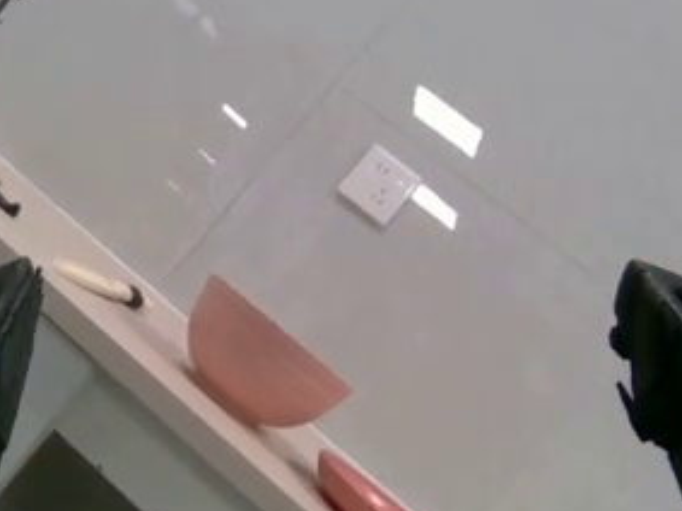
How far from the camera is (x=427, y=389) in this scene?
39.78 inches

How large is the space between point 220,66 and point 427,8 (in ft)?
0.98

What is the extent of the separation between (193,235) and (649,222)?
60.0 centimetres

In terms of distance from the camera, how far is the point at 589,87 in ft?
3.49

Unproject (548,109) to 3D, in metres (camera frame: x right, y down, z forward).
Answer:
(0.266, -0.189, 1.062)

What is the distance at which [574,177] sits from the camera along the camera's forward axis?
1.04 meters

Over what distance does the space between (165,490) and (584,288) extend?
70.1 centimetres

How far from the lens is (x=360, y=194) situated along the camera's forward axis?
1.06m

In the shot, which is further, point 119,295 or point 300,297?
point 300,297

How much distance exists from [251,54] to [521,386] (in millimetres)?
588

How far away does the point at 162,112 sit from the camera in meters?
1.13

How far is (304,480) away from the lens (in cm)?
52.7

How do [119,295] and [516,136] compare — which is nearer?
[119,295]

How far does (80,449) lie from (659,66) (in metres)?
0.90

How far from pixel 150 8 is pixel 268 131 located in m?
0.27

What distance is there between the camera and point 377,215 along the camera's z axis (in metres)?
1.06

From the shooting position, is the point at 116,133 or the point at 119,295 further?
the point at 116,133

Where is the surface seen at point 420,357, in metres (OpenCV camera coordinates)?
(0.098, 0.135, 1.019)

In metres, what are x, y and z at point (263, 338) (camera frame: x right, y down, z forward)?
(-0.056, 0.059, 0.542)

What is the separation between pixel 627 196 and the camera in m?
1.03

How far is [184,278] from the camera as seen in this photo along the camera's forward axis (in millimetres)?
1079
